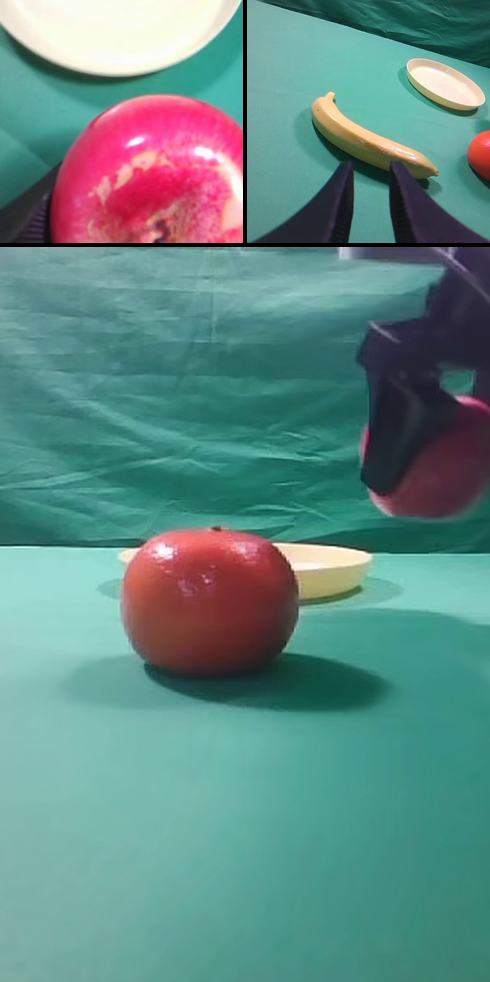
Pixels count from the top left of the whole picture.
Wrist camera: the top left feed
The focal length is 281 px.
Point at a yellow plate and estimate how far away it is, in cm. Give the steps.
Position in the image: (81, 43)
Edges: (0, 23), (227, 23)
Size in pixels = 227 − 0 = 227 px
Actual size ≈ 15.9 cm
Distance = focal length × actual size ÷ size in pixels = 281 × 15.9 ÷ 227 = 19.7 cm
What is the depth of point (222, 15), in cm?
21.3
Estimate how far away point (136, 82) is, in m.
0.209
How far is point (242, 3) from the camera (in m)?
0.231
